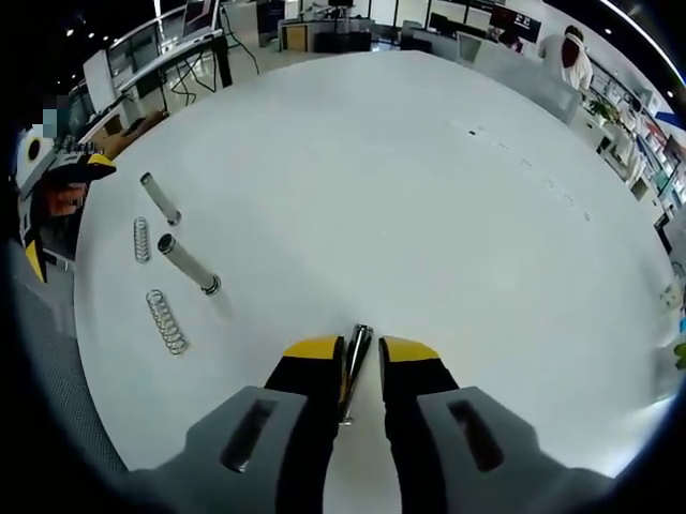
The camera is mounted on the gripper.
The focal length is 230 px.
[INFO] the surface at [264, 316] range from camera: 14 cm
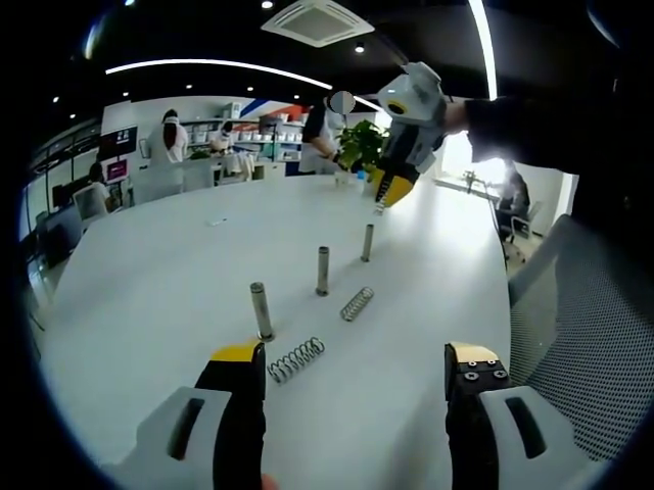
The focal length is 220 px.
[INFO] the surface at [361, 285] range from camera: 28 cm
